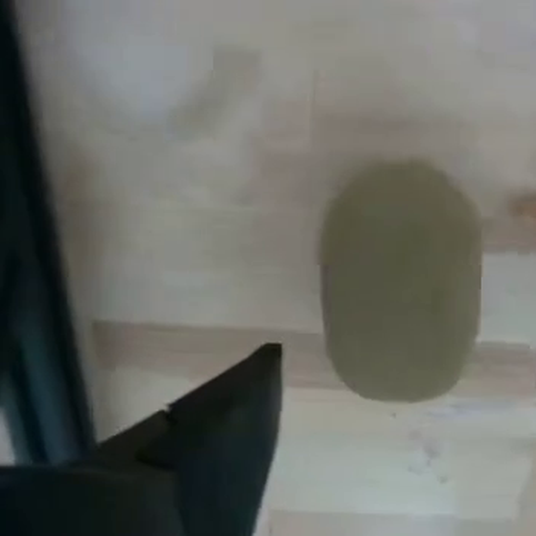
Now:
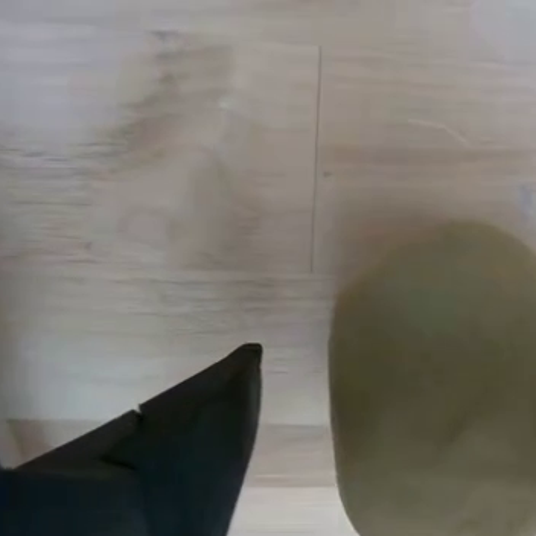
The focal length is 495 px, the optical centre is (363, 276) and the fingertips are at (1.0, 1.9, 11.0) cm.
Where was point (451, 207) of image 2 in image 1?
[407, 159]
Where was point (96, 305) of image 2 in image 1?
[167, 229]
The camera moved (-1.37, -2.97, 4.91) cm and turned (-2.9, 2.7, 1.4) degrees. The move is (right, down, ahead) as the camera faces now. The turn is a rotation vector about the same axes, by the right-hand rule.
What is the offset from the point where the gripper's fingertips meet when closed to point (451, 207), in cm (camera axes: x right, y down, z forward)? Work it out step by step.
Same point in image 1: (407, 159)
Lens distortion: small
With the camera's turn undone = (407, 159) rotated by (2.9, -2.7, -1.4) degrees = (381, 132)
Disparity in y = 132 - 207 = -75 px
Pixels from centre = 132 - 276 = -144 px
Depth = (focal length * move down - pixels from centre * move ahead) / disparity = (495 * (-2.97) - (-144) * 4.91) / (-75) = (-1470.15 - (-707.04)) / (-75) = -763.11 / (-75) = 10.2 cm
Right of the camera = (x - centre x) * depth / focal length = (451 - 363) * 10.2 / 495 = 1.8 cm
Down from the camera = (y - centre y) * depth / focal length = (207 - 276) * 10.2 / 495 = -1.4 cm
From the fingertips = (right, down, depth) - fingertips = (1.8, -1.4, 10.2) - (1.0, 1.9, 11.0) = (0.8, -3.3, -0.8) cm
Between the fingers? no
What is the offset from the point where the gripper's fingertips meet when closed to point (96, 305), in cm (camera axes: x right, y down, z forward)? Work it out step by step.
Same point in image 1: (167, 229)
Lens distortion: small
With the camera's turn undone = (167, 229) rotated by (2.9, -2.7, -1.4) degrees = (137, 208)
Disparity in y = 208 - 305 = -97 px
Pixels from centre = 208 - 276 = -68 px
Depth = (focal length * move down - pixels from centre * move ahead) / disparity = (495 * (-2.97) - (-68) * 4.91) / (-97) = (-1470.15 - (-333.88)) / (-97) = -1136.27 / (-97) = 11.7 cm
Right of the camera = (x - centre x) * depth / focal length = (96 - 363) * 11.7 / 495 = -6.3 cm
Down from the camera = (y - centre y) * depth / focal length = (305 - 276) * 11.7 / 495 = 0.7 cm
From the fingertips = (right, down, depth) - fingertips = (-6.3, 0.7, 11.7) - (1.0, 1.9, 11.0) = (-7.3, -1.2, 0.7) cm
Between the fingers? no
